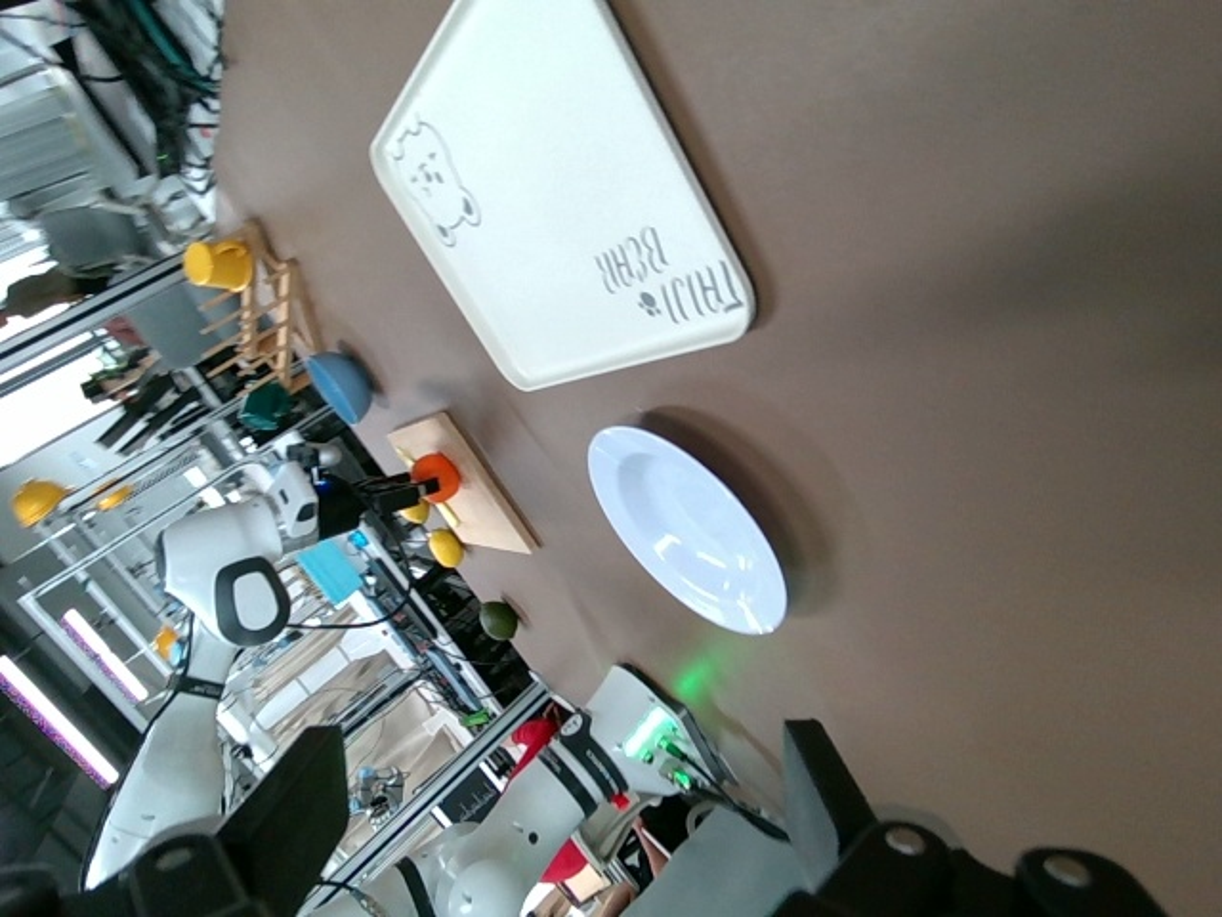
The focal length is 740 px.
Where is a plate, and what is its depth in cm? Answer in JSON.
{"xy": [684, 526], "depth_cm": 67.6}
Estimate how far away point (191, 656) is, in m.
0.907
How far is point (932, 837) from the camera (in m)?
0.104
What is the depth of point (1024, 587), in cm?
42.4
